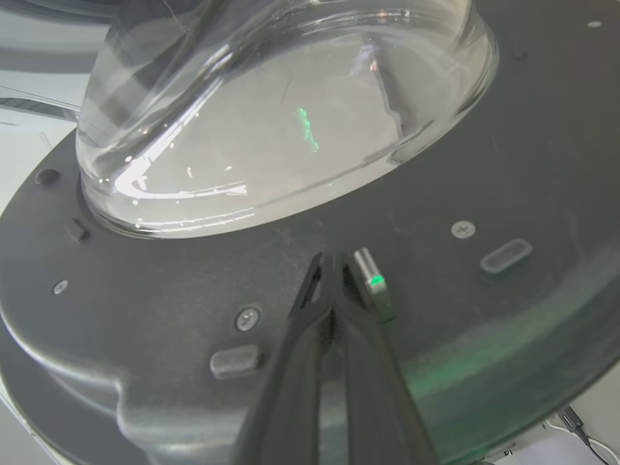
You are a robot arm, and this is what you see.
How far does the camera sit from the surface at (77, 51) in centimetres?
=> The surface at (77, 51) sits about 34.0 centimetres away.
Depth to the surface at (43, 56), please. Report lengths in centimetres.
=> It's 32.5 centimetres away.
how far away is the surface at (64, 72) from the camera in this shot
Report lengths in centimetres.
=> 36.0 centimetres from the camera.
